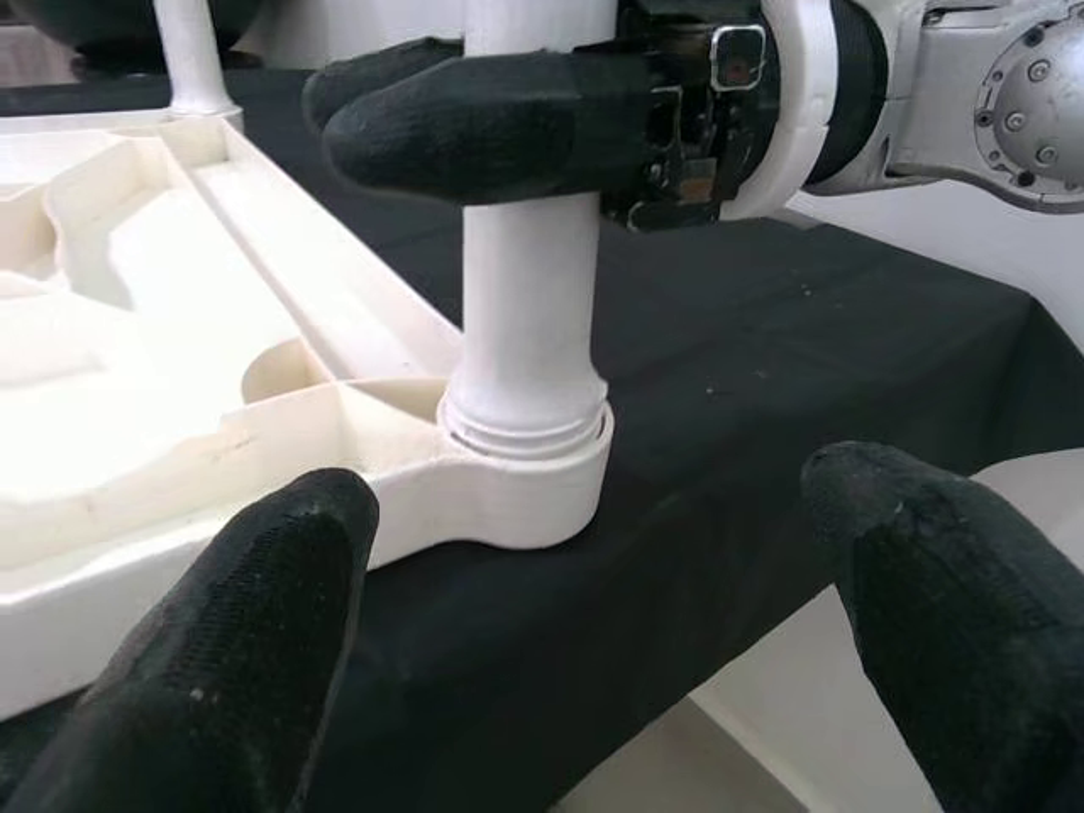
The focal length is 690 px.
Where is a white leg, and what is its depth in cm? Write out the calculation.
Location: (187, 26)
Edges: (166, 61), (218, 53)
Span in the image = √((218 - 166)² + (61 - 53)²) = 53 px
Actual span ≈ 4.1 cm
Depth = focal length · actual span / span in the image = 690 · 4.1 / 53 = 53.4 cm
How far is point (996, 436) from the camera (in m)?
0.417
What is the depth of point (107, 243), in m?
0.390
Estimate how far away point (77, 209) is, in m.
0.406
